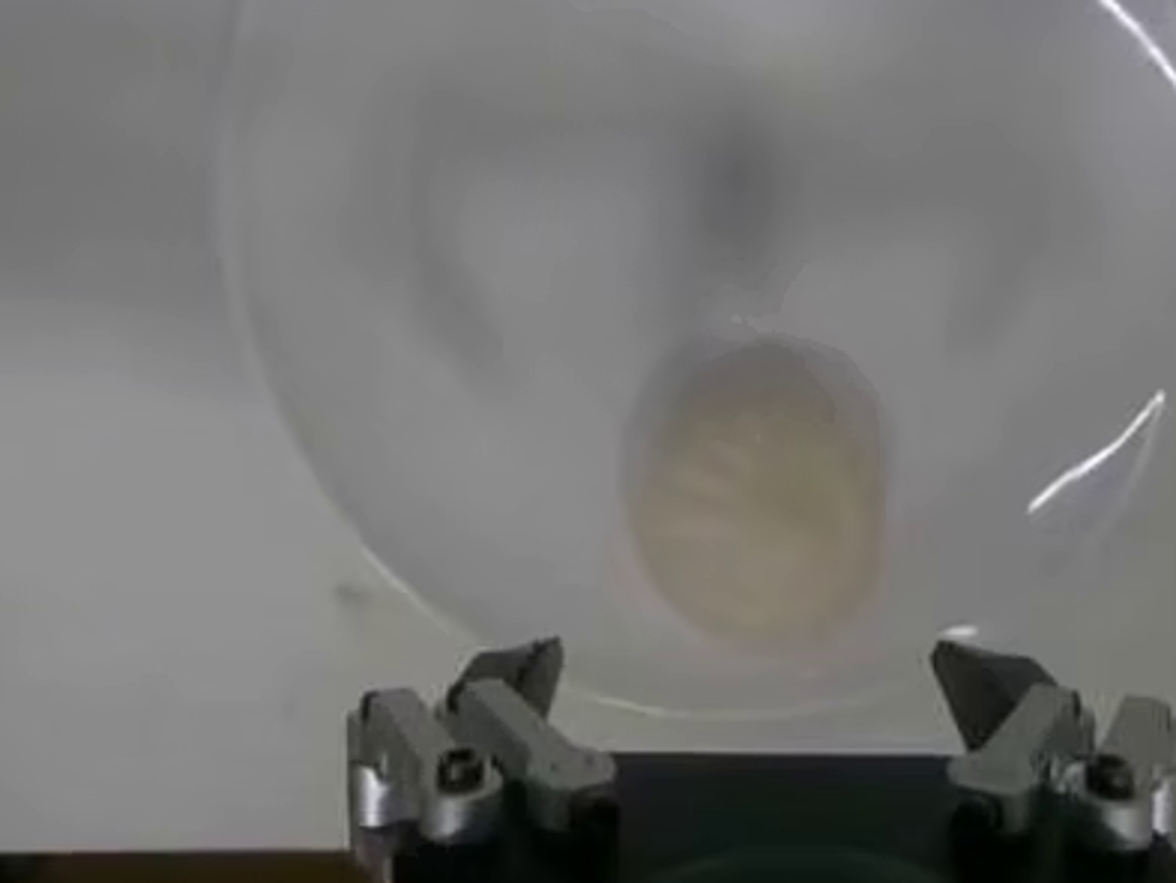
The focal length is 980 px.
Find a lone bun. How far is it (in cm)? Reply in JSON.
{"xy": [758, 489], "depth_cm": 33.0}
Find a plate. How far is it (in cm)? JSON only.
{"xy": [396, 324], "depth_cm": 30.2}
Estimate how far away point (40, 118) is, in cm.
27.6
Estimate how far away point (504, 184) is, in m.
0.305
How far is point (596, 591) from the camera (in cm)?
32.3
